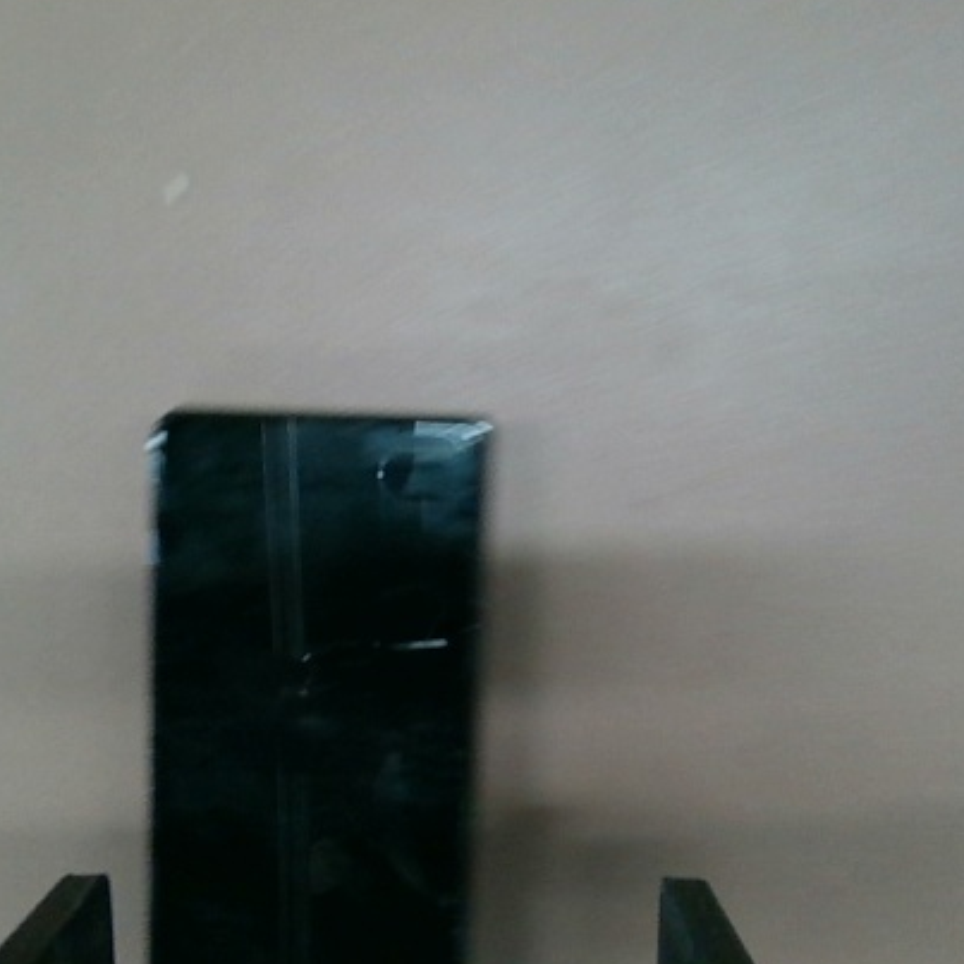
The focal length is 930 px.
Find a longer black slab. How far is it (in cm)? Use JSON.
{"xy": [319, 537], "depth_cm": 17.7}
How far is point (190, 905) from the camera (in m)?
0.186
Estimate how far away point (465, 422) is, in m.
0.174
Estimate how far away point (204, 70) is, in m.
0.192
